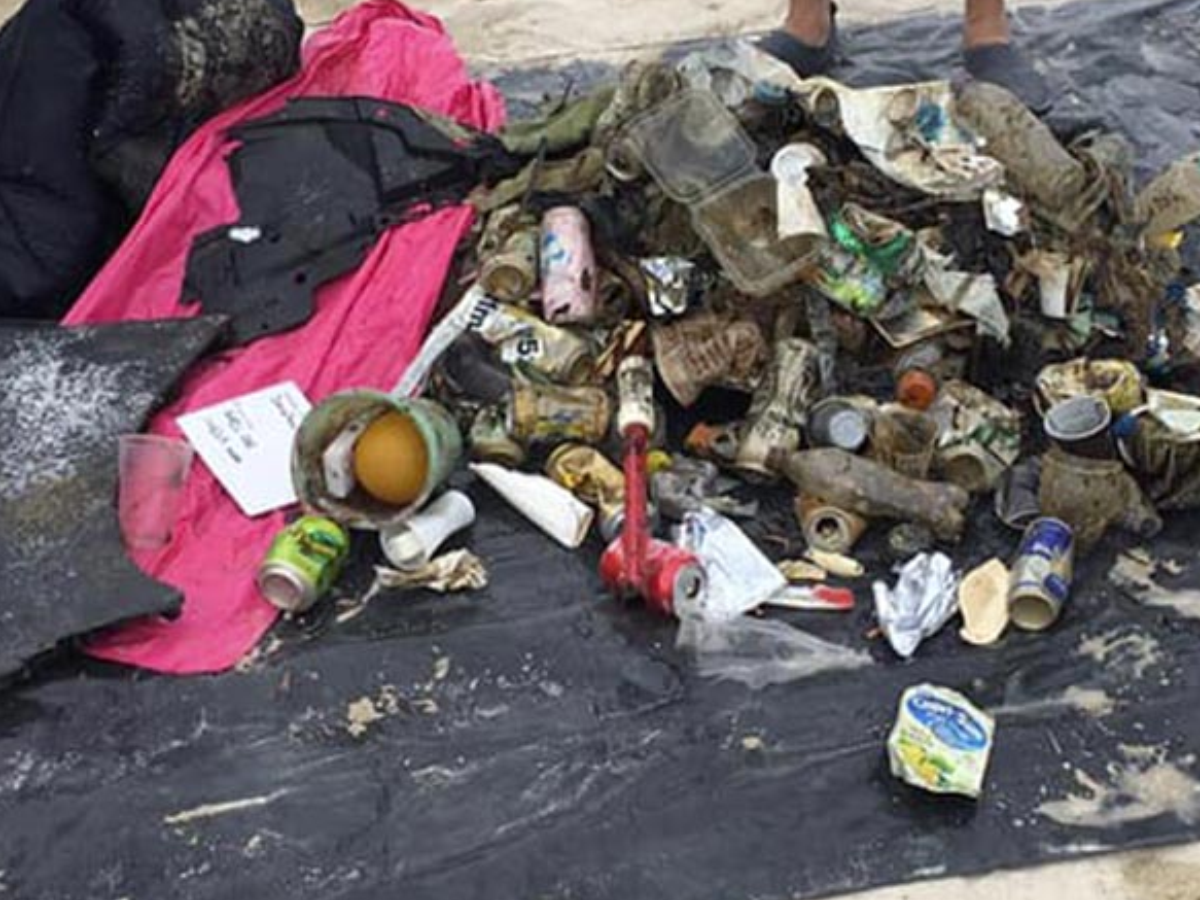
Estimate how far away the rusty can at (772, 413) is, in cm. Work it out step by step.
Edge pixels: (807, 340), (757, 472)
True span: about 25.8 cm
Apparent span = sqrt((807 - 757)^2 + (472 - 340)^2) = 141 px
Focal length: about 1680 px
Distance from the camera = focal length * true span / apparent span = 1680 * 25.8 / 141 = 307.4 cm
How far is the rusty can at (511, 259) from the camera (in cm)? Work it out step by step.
Edge pixels: (517, 229), (516, 302)
True span: about 14.2 cm
Apparent span = sqrt((517 - 516)^2 + (302 - 229)^2) = 73 px
Distance from the camera = focal length * true span / apparent span = 1680 * 14.2 / 73 = 326.8 cm
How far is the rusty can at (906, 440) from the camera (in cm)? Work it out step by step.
Edge pixels: (900, 404), (900, 472)
True span: about 12.1 cm
Apparent span = 472 - 404 = 68 px
Distance from the camera = focal length * true span / apparent span = 1680 * 12.1 / 68 = 298.9 cm
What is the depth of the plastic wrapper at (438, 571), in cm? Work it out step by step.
Edge pixels: (377, 584), (485, 567)
True span: about 18.8 cm
Apparent span = sqrt((485 - 377)^2 + (584 - 567)^2) = 109 px
Distance from the camera = focal length * true span / apparent span = 1680 * 18.8 / 109 = 289.8 cm
